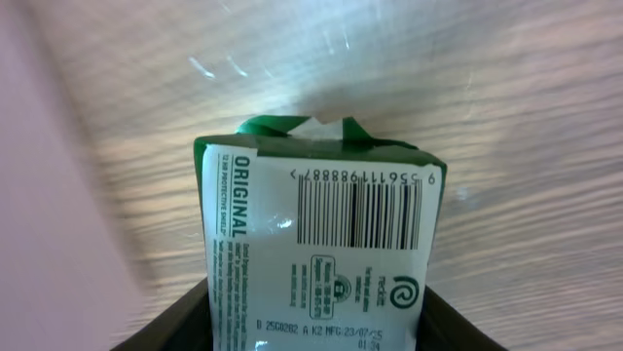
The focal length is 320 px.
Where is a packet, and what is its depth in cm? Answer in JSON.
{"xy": [321, 194], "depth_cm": 6.9}
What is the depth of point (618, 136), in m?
0.145
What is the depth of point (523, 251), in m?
0.163
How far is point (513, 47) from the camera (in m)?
0.140
